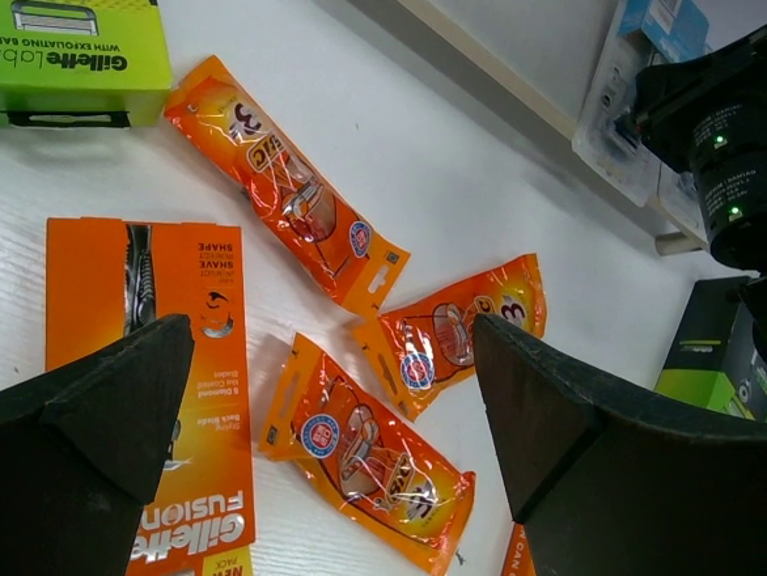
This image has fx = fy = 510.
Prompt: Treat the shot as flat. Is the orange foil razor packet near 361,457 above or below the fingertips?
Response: Below

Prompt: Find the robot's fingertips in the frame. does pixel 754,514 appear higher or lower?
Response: Lower

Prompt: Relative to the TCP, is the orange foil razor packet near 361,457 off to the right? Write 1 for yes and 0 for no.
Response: 1

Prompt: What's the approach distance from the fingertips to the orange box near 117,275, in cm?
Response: About 7.8 centimeters

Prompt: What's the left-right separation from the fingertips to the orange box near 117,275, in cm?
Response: Left 11.2 centimeters

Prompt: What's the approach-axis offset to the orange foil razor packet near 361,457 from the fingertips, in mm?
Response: About 30 millimeters

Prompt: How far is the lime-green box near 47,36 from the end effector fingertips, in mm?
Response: About 200 millimeters

